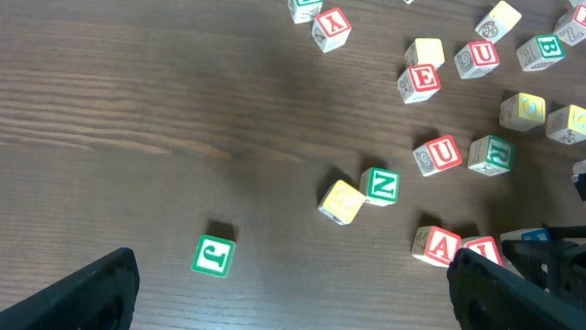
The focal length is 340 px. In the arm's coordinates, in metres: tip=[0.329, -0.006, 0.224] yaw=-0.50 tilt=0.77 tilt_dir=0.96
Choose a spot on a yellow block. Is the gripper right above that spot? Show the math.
Yellow block: pixel (505, 13)
Spot straight below the gripper: (261, 259)
Error right in the image ≈ 0.268 m
Error up in the image ≈ 0.272 m
Image right, in the arm's axes = (cos(yaw), sin(yaw)) = (cos(-0.50), sin(-0.50)) = (0.878, -0.479)
Image up, in the arm's axes = (-sin(yaw), cos(yaw)) = (0.479, 0.878)
Move = error right × image right + error up × image up = 0.268 × (0.878, -0.479) + 0.272 × (0.479, 0.878) = (0.366, 0.110) m
Goal = tip + move = (0.329, -0.006) + (0.366, 0.110) = (0.695, 0.104) m
Length of the move = √(0.366² + 0.110²) = 0.382 m
Lined up (within 0.02 m)? 0.382 ≥ 0.02, so no
